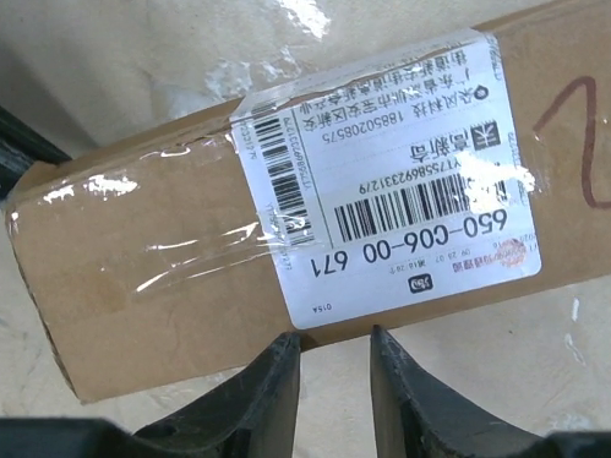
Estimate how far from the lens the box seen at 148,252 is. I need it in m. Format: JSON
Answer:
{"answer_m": 0.145}
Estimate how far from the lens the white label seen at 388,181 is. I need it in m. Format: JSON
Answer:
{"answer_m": 0.130}
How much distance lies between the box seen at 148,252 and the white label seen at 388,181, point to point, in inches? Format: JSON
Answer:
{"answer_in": 2.9}
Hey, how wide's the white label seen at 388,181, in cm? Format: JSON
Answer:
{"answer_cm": 7.2}
